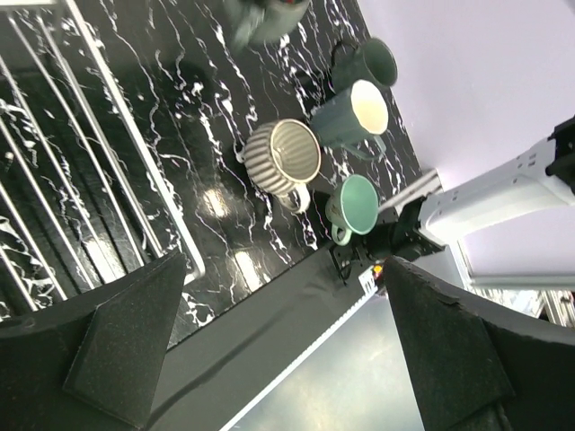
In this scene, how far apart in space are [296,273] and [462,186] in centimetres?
26.1

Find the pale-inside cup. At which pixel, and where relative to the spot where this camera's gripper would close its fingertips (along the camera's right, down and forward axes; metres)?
[358,110], offset (0.102, -0.176, 0.358)

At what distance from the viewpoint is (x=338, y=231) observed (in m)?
0.577

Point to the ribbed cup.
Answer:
(283, 157)

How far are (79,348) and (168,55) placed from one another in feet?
1.553

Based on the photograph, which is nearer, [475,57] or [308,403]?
[308,403]

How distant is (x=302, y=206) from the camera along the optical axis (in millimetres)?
482

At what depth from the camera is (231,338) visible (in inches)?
17.93

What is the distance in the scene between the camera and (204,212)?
1.512 feet

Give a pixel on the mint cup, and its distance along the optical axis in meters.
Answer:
[353,205], 0.581 meters

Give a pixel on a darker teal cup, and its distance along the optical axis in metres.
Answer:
(370, 63), 0.640 metres

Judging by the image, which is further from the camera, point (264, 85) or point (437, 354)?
point (264, 85)

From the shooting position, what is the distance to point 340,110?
0.520 m

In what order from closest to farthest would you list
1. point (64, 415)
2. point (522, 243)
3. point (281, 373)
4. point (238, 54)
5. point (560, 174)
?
point (64, 415)
point (560, 174)
point (281, 373)
point (238, 54)
point (522, 243)

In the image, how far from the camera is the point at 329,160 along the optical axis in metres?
0.618

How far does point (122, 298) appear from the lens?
0.305 feet

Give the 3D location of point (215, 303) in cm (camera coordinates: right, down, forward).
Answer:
(-9.5, 11.0, 45.2)

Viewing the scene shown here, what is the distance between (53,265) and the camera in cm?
35.2

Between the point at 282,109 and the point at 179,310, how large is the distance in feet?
1.137

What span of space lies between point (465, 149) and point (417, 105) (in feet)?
0.478

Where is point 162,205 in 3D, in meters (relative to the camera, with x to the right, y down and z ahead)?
(-0.156, -0.017, 0.429)
